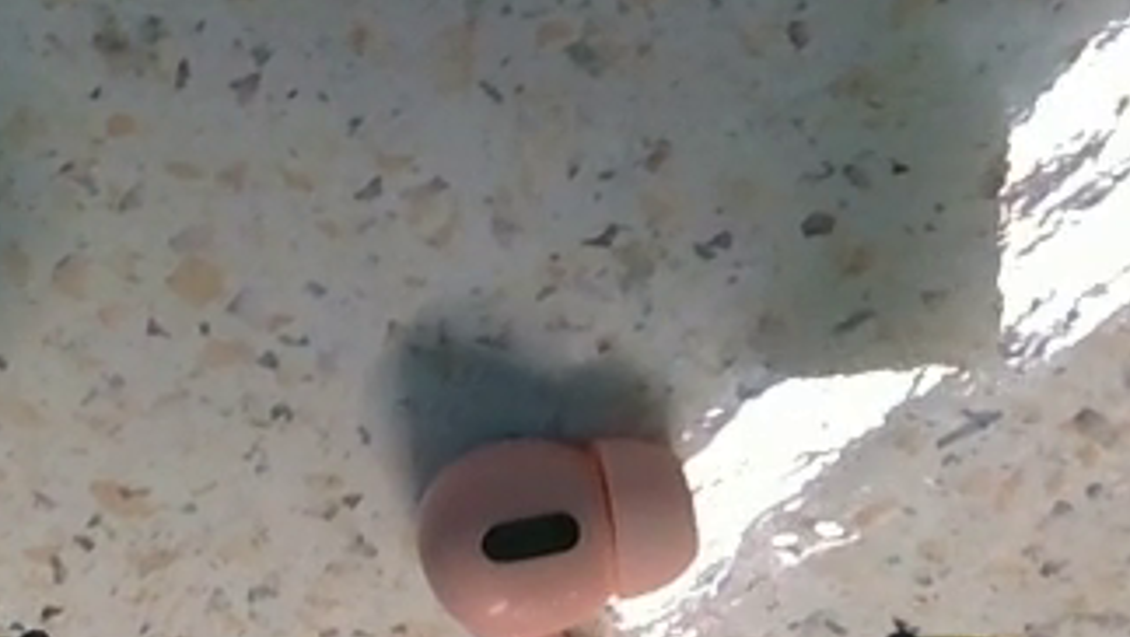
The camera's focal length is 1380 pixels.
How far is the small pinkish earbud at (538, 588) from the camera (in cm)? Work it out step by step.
True span ≈ 1.8 cm
Edges: (432, 588), (659, 588)
Apparent span = 659 − 432 = 227 px
Distance from the camera = focal length × true span ÷ apparent span = 1380 × 1.8 ÷ 227 = 10.9 cm
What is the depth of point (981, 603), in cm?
11.8
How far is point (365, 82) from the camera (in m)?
0.101
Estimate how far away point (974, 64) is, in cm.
9.6
